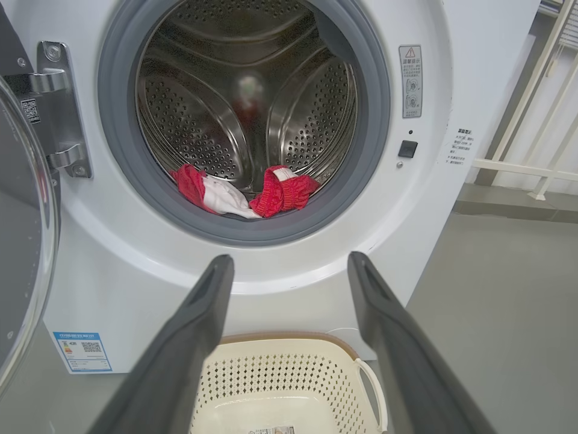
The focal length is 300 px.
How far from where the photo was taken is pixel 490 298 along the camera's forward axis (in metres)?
0.930

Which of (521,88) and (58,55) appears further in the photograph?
(521,88)

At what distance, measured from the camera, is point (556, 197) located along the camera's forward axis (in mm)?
1448

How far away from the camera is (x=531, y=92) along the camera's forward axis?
1197mm

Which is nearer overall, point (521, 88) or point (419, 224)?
point (419, 224)

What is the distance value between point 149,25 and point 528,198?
1.738m

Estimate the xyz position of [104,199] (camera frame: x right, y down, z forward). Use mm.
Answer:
(-219, -21, 354)

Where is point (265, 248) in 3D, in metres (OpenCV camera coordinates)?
(-0.033, 0.044, 0.410)

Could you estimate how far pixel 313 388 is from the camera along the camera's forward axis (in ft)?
1.630

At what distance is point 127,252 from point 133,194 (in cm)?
8.8

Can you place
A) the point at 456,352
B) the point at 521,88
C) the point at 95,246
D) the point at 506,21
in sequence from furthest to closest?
the point at 521,88 > the point at 456,352 > the point at 95,246 > the point at 506,21

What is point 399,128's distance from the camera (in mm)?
346

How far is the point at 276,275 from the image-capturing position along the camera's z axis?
431 millimetres

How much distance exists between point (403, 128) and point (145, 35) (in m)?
0.286

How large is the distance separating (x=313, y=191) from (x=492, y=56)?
0.263m

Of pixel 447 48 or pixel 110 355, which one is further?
pixel 110 355

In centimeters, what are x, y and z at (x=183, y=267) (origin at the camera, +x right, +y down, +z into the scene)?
(-14.5, 6.9, 40.7)

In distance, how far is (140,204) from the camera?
35.9 centimetres

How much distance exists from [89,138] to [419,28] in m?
0.360

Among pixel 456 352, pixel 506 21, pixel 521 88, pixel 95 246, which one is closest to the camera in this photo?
pixel 506 21

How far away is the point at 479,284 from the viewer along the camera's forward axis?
99.0 cm

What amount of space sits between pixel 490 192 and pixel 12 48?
1.692 m

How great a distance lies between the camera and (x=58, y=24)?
262mm
